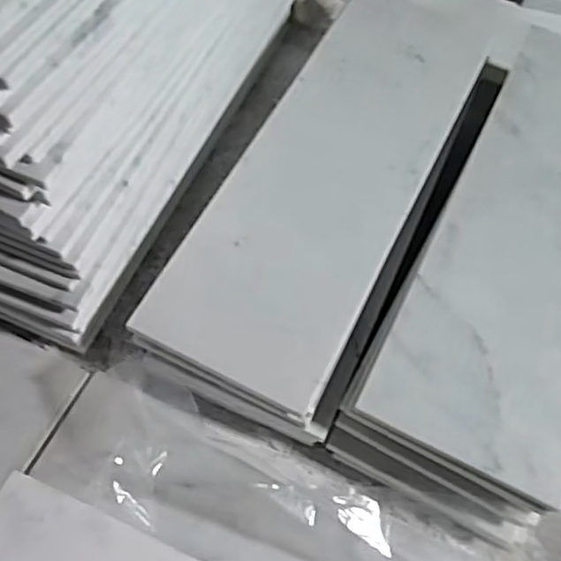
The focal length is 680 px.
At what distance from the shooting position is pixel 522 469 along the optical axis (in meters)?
0.471

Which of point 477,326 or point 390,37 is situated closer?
point 477,326

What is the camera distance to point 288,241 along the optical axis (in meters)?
0.573

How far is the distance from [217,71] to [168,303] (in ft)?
0.730

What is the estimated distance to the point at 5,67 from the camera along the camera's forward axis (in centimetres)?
35.4

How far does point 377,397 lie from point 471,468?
0.079 metres

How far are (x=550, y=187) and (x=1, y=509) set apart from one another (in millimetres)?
493

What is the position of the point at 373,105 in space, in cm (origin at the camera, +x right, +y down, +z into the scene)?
(8.7, -16.6, 64.6)

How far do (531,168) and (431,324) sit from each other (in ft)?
0.615

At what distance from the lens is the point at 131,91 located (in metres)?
0.480

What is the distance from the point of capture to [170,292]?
539 millimetres

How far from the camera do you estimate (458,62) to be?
686 mm

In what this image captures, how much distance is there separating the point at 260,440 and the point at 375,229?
0.662 feet

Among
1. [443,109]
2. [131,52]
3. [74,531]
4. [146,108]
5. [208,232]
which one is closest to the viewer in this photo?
[74,531]

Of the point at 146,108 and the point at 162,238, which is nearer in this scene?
the point at 146,108

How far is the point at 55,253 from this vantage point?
0.467m

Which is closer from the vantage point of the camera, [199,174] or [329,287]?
[329,287]

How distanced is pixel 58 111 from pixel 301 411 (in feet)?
0.874

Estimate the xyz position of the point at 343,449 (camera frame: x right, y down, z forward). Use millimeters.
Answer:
(49, 132, 537)

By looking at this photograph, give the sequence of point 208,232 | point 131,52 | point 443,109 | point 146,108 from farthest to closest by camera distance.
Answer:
1. point 443,109
2. point 208,232
3. point 146,108
4. point 131,52

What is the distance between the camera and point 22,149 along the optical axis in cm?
39.4

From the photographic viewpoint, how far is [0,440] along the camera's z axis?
1.772ft

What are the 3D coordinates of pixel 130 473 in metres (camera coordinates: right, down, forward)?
(-0.115, 0.147, 0.518)
